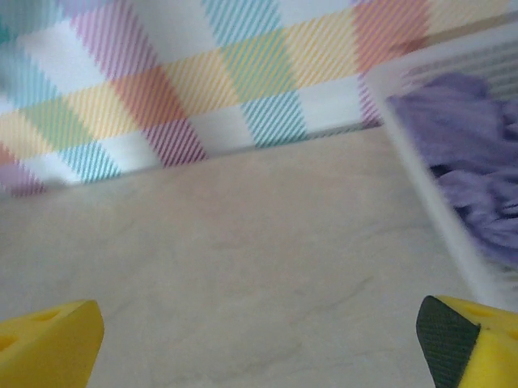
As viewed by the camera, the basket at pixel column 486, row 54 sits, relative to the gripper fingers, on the right.
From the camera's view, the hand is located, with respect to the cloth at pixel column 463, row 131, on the left.
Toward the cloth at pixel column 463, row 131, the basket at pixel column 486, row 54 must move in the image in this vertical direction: down.
